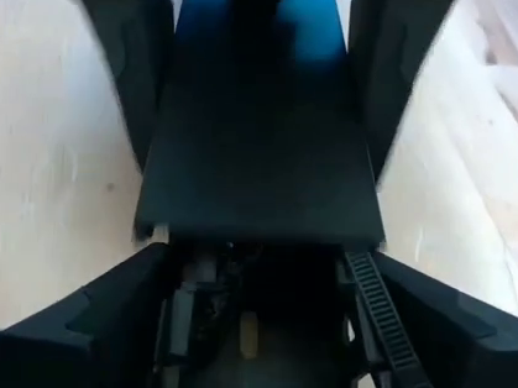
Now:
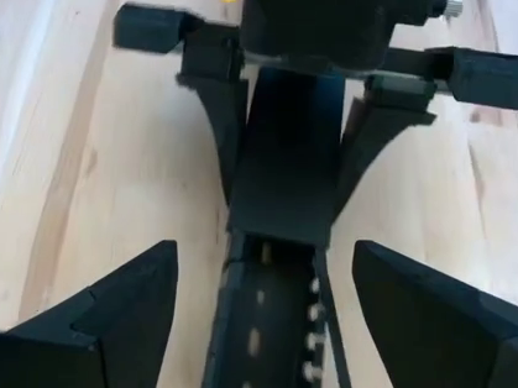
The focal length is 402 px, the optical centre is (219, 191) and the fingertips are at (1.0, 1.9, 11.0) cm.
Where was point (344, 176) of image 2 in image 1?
[375, 100]
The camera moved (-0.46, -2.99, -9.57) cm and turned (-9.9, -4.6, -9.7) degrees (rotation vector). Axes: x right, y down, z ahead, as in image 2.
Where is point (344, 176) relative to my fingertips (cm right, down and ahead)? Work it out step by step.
Same point in image 1: (375, 100)
Lens distortion: small
Corrected for the turn = (375, 100) rotated by (9.9, 4.6, 9.7) degrees = (443, 52)
Parallax in y = 52 − 176 = -124 px
Pixels from centre = 52 − 191 = -139 px
Depth = (focal length × move down − pixels from centre × move ahead) ÷ parallax = (402 × (-2.99) − (-139) × (-9.57)) ÷ (-124) = (-1201.98 − 1330.23) ÷ (-124) = -2532.21 ÷ (-124) = 20.4 cm
Right of the camera = (x − centre x) × depth ÷ focal length = (344 − 219) × 20.4 ÷ 402 = 6.3 cm
Down from the camera = (y − centre y) × depth ÷ focal length = (176 − 191) × 20.4 ÷ 402 = -0.8 cm
From the fingertips = (right, down, depth) − fingertips = (6.3, -0.8, 20.4) − (1.0, 1.9, 11.0) = (5.3, -2.7, 9.4) cm
Is that point where the fingertips would close? no
